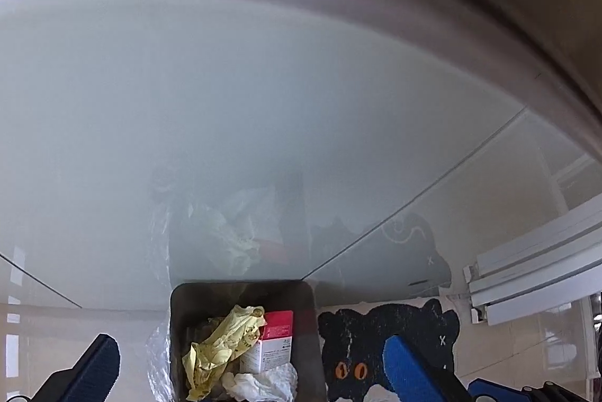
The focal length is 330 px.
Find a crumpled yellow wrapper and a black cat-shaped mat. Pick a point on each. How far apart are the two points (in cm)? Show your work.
Crumpled yellow wrapper: at (224, 351), depth ~ 41.6 cm
Black cat-shaped mat: at (375, 354), depth ~ 82.2 cm
Difference across the image ~ 40.8 cm
Depth difference = 82.2 - 41.6 = 40.6 cm
Straight-line distance = sqrt(difference across the image**2 + depth difference**2) = sqrt(40.8**2 + 40.6**2) = 57.6 cm
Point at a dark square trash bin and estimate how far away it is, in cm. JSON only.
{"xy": [310, 324], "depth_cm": 44.7}
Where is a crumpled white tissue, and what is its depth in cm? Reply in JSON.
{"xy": [264, 384], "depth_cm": 44.8}
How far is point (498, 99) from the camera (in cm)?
11.7
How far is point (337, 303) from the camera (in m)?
0.756
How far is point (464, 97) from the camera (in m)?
0.120
